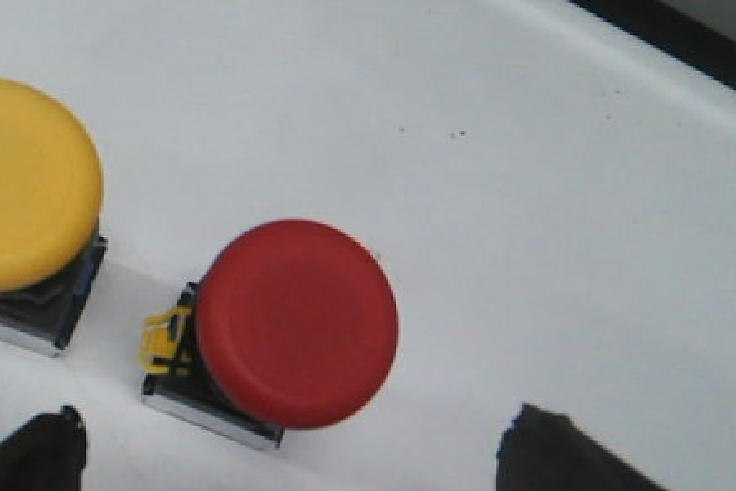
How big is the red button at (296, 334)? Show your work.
Real size ~ 3.8 cm
Opposite edges: (296, 221), (296, 427)
Size in pixels = 427 - 221 = 206 px
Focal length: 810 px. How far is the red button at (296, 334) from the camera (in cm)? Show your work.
Depth = focal length * real size / size in pixels = 810 * 3.8 / 206 = 14.9 cm
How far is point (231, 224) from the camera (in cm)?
22.7
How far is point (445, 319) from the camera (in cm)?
23.7
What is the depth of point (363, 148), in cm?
24.4
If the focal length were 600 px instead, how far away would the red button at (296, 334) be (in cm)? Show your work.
Depth = focal length * real size / size in pixels = 600 * 3.8 / 206 = 11.1 cm
